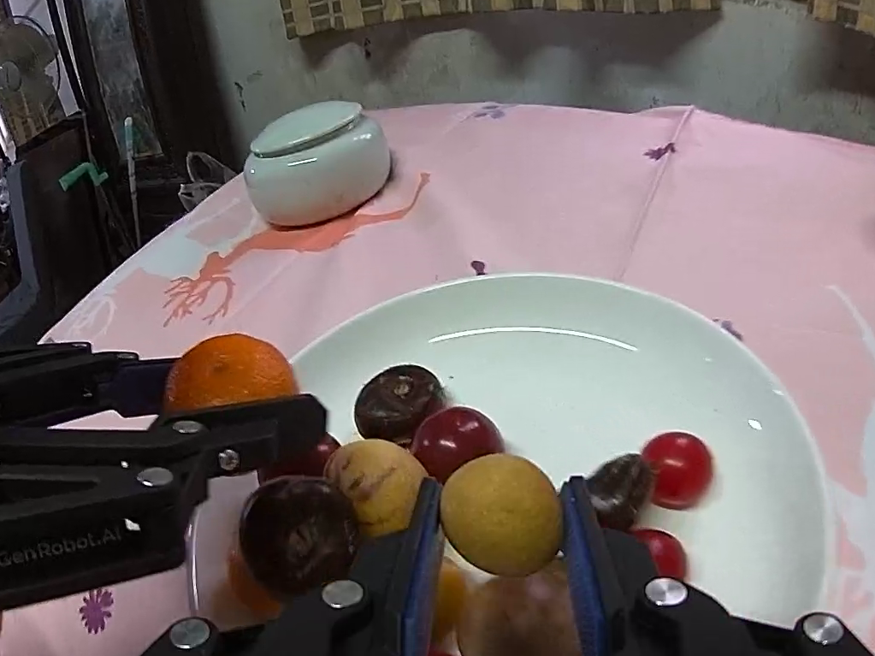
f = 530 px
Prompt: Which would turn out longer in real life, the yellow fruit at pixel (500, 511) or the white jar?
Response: the white jar

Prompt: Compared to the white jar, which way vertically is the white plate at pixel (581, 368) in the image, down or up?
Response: down

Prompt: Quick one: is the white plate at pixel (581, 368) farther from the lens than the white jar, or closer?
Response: closer

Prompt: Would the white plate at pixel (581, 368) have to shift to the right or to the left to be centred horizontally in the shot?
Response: left

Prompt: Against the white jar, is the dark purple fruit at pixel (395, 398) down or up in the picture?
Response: down

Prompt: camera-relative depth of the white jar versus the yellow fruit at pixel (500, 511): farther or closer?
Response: farther

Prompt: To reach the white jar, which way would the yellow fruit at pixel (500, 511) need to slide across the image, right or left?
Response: left

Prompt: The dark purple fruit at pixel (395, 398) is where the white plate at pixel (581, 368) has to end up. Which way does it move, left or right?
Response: left

